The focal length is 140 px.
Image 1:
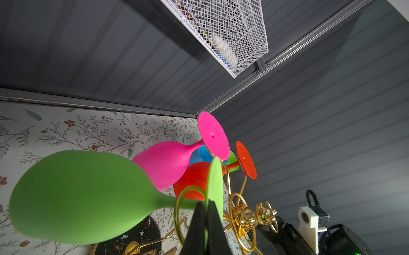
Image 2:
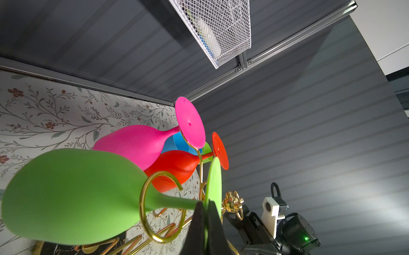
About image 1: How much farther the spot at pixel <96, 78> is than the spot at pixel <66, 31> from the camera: eleven centimetres.
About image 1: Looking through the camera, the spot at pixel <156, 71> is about forty-five centimetres away.
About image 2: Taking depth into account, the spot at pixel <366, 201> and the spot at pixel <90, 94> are one hundred twelve centimetres apart.
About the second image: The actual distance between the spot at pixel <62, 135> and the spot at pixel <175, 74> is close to forty-two centimetres.
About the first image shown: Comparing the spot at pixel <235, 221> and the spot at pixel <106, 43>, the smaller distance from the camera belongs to the spot at pixel <235, 221>.
